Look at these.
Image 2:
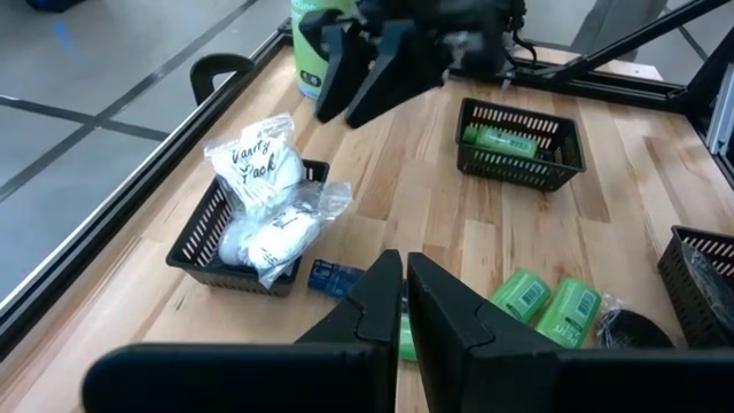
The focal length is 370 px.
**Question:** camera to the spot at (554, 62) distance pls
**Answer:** approx. 70.2cm

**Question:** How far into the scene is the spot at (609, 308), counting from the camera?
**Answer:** approx. 36.4cm

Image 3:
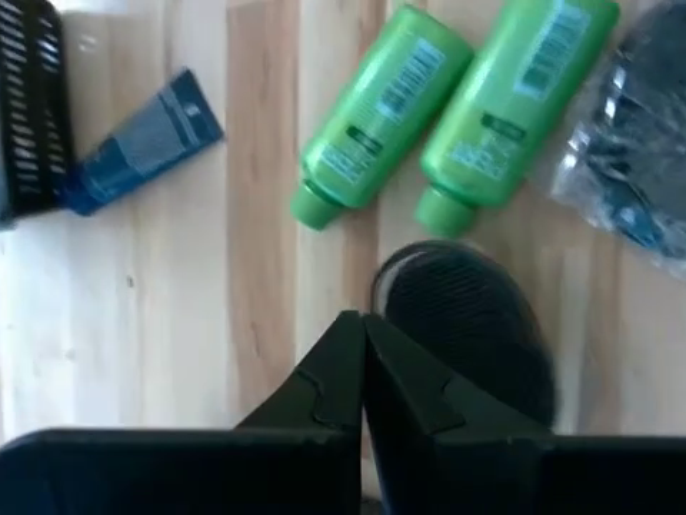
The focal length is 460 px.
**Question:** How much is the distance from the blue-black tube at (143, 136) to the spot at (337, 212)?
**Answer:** approx. 12.5cm

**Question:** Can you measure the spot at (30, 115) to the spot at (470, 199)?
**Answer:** approx. 25.3cm

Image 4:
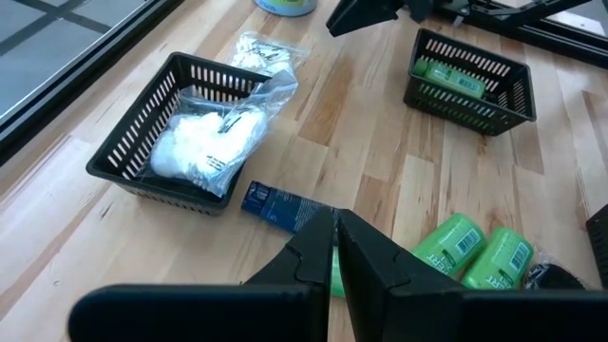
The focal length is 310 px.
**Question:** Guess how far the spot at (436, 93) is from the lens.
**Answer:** approx. 37.4cm

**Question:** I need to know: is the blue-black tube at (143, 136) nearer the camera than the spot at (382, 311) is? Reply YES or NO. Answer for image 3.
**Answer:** NO

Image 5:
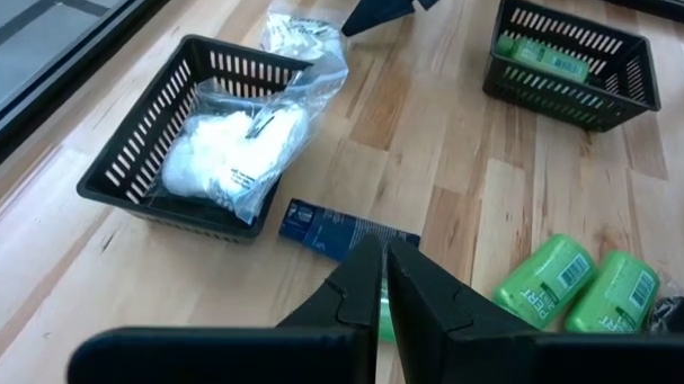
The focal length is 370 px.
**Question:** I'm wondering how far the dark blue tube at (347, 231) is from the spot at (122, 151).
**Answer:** approx. 16.1cm

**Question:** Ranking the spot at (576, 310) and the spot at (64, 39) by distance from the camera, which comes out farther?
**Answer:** the spot at (64, 39)

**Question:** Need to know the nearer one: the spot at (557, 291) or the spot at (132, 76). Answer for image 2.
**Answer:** the spot at (557, 291)

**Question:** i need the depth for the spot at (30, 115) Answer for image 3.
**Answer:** approx. 26.1cm

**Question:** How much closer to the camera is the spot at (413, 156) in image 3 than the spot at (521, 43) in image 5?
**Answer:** 17.2cm

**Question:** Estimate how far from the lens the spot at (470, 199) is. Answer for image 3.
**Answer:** approx. 18.8cm

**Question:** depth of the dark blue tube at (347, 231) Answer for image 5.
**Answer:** approx. 25.8cm

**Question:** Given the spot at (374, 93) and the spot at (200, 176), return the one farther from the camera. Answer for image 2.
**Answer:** the spot at (200, 176)

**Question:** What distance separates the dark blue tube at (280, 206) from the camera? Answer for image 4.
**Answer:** approx. 27.8cm

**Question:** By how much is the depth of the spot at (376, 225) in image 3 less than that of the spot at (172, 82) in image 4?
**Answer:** 9.5cm

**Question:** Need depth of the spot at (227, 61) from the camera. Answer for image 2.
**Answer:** approx. 58.0cm

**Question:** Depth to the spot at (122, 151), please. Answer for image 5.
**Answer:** approx. 24.6cm

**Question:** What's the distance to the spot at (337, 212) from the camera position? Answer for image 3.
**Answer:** approx. 21.7cm

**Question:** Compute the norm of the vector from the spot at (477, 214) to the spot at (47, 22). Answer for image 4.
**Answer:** approx. 224.2cm

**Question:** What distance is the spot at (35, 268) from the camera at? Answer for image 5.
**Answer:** approx. 24.3cm

